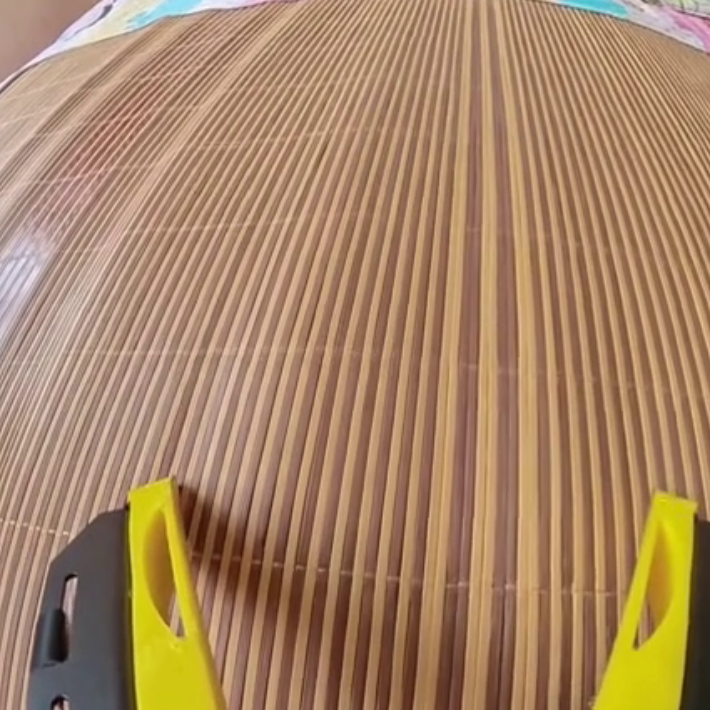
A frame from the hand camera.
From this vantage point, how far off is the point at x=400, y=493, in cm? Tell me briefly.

In this image, the depth of the point at x=400, y=493 is roughly 15.6 centimeters.

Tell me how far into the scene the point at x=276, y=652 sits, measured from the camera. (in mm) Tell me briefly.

The point at x=276, y=652 sits 127 millimeters from the camera.

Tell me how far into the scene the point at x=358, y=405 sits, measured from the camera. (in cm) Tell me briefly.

The point at x=358, y=405 appears at a camera distance of 17.9 centimeters.

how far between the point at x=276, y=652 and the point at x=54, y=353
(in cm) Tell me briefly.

The real-world distance between the point at x=276, y=652 and the point at x=54, y=353 is approximately 18.7 centimeters.

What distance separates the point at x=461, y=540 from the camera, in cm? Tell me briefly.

The z-distance from the camera to the point at x=461, y=540 is 14.3 centimeters.

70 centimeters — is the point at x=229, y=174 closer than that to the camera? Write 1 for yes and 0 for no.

1

